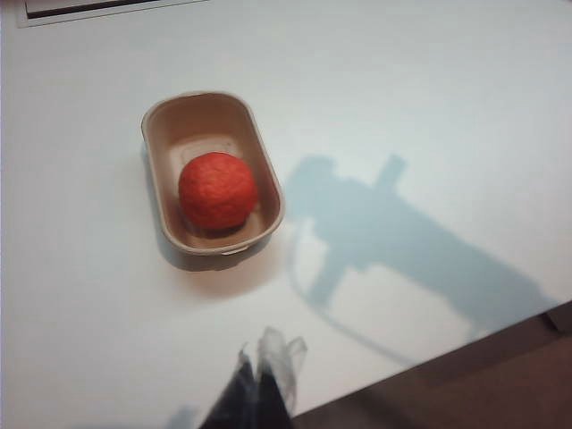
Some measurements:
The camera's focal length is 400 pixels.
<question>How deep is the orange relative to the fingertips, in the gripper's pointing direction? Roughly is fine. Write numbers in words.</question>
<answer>Two hundred sixty-five millimetres.</answer>
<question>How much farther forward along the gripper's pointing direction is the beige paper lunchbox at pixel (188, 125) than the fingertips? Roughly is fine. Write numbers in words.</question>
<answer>Three hundred eighty-four millimetres.</answer>
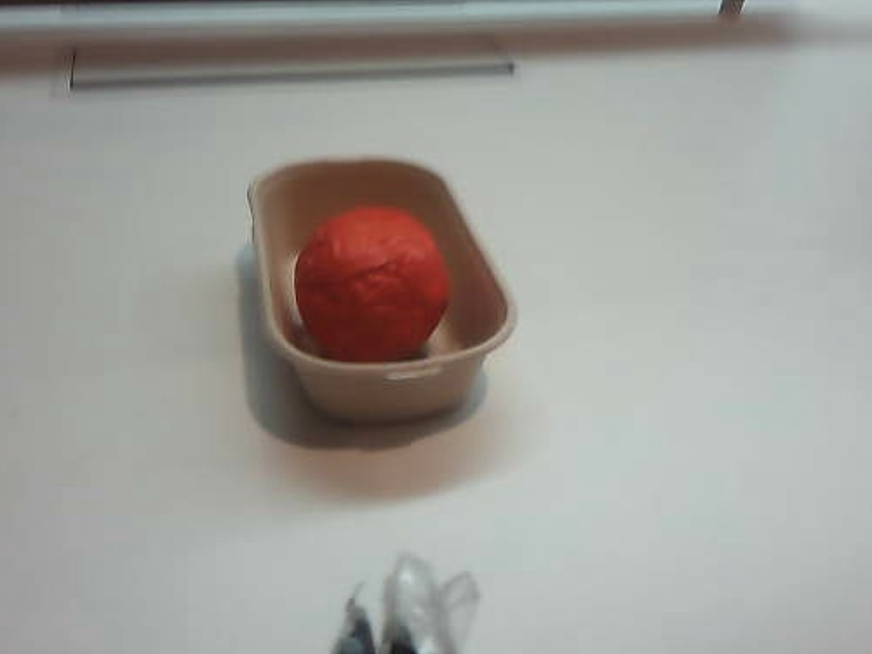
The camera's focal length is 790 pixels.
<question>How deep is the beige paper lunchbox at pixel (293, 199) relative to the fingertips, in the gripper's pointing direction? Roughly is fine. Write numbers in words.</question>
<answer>Three hundred seventy-three millimetres.</answer>
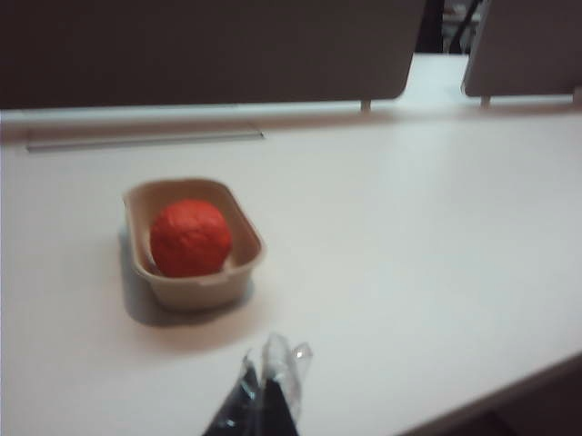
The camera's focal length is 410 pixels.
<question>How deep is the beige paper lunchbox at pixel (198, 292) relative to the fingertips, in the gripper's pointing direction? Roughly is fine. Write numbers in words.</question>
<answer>Two hundred five millimetres.</answer>
